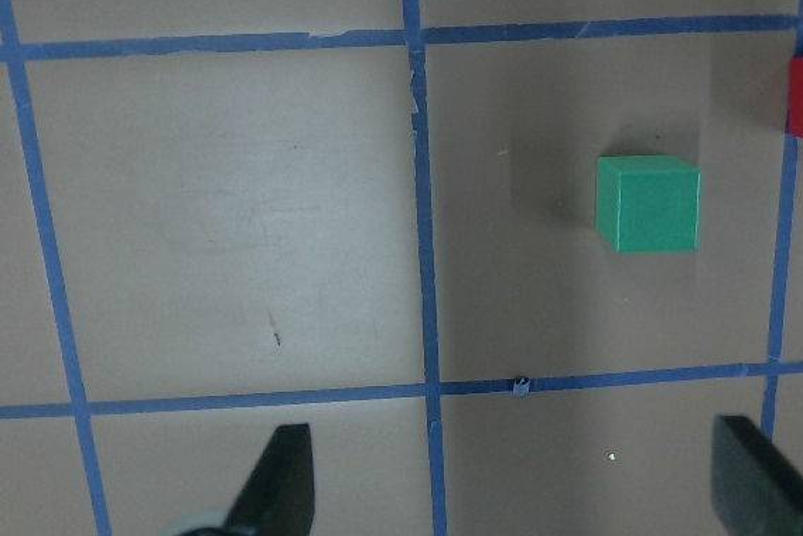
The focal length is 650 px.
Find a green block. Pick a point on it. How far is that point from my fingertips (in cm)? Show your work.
Where the fingertips would meet: at (506, 433), depth ≈ 16.0 cm
Green block: at (648, 195), depth ≈ 38.6 cm
Forward = object depth - fingertip depth = 38.6 - 16.0 = 22.6 cm
Right of the fingertips ≈ 10.0 cm
Down from the fingertips ≈ -5.8 cm
Straight-line distance = √(forward² + right² + down²) = √(22.6² + 10.0² + (-5.8)²) = 25.4 cm
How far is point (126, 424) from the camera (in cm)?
45.5
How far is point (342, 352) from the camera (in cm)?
44.9
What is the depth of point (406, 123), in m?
0.412
